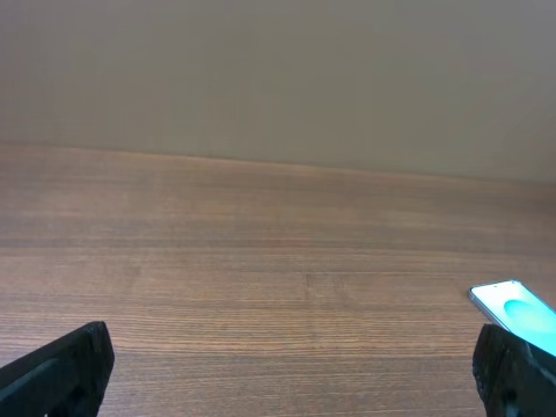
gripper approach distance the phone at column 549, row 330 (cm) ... 19.4
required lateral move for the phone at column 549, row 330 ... right
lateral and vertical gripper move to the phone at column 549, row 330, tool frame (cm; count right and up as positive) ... (23.6, -18.4)
